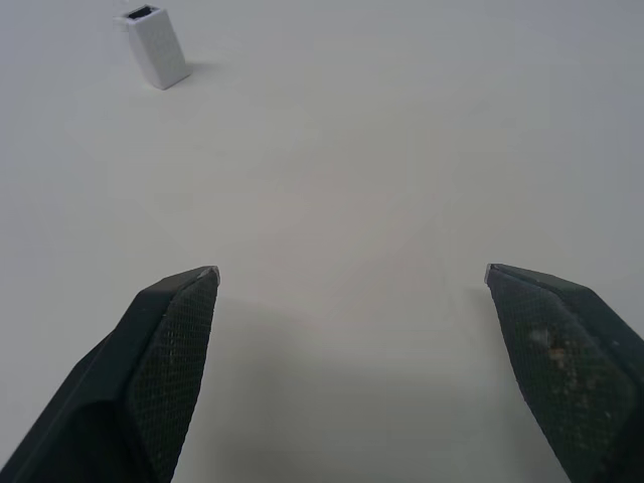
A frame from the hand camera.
Any idea how far the surface at <548, 325> is from the surface at <77, 377>? Tell me briefly.
Answer: Around 8.1 cm.
Let me know whether the surface at <152, 454> is farther from the camera than 3 cm. Write 1 for yes and 0 for no.
Answer: 1
Assess if the surface at <508, 337> is at a larger distance from the camera than the surface at <153, 356>. Write 1 for yes and 0 for no.
Answer: 1
what is distance between the surface at <174, 399> and the surface at <508, 337>
Tell me briefly.
Answer: I get 7.1 cm.
How far is the surface at <174, 399> from me, looking through this camera? Tell me briefly.
Answer: It's about 7.1 cm away.
From the camera, how far is the surface at <77, 377>? Tell me briefly.
Answer: It's 6.0 cm away.
what is distance of the surface at <156, 309> to the camera
Tell me briefly.
Answer: Estimated at 7.0 cm.
